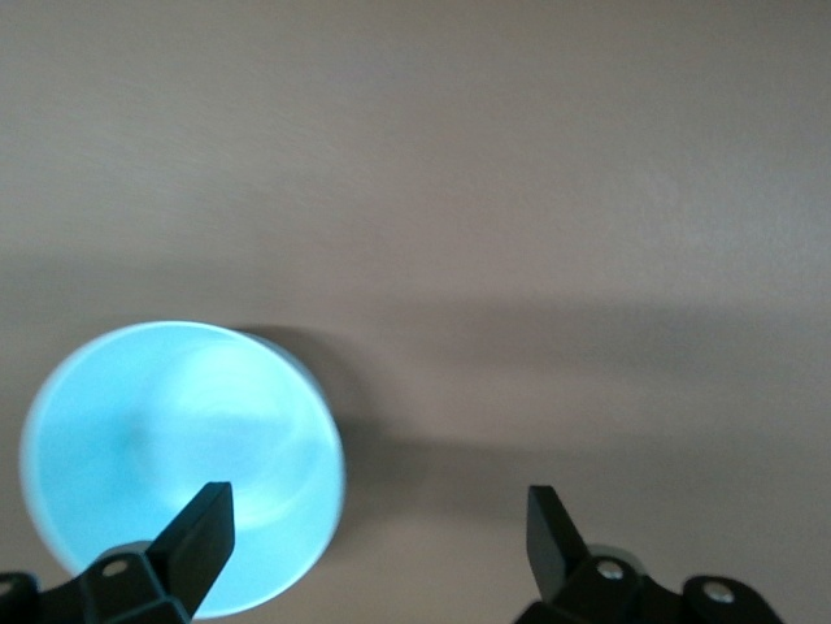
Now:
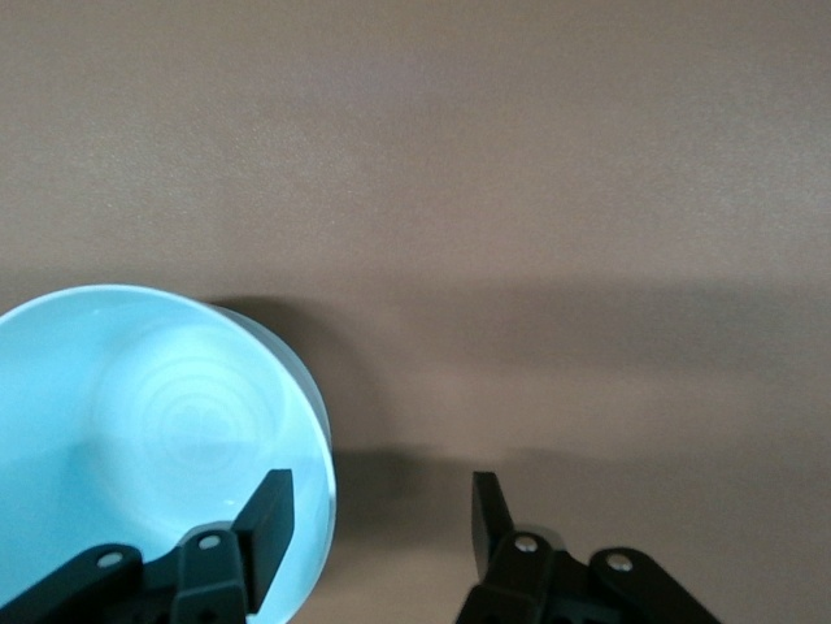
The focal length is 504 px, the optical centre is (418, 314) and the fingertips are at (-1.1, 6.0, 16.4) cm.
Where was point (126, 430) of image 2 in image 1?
[165, 425]
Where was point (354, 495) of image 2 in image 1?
[363, 473]
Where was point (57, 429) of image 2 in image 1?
[108, 424]
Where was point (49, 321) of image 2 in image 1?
[115, 350]
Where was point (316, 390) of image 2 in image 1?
[331, 396]
